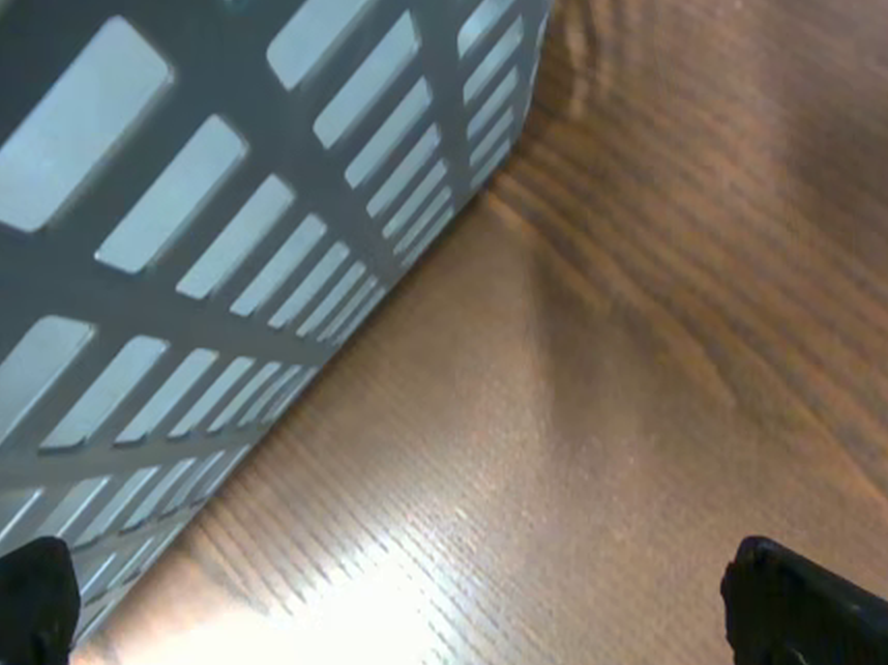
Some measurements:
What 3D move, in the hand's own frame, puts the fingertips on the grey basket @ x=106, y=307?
2.1 in left / 0.9 in up / 1.7 in forward
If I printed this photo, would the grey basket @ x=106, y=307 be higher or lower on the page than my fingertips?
higher
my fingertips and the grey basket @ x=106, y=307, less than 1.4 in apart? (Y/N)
N
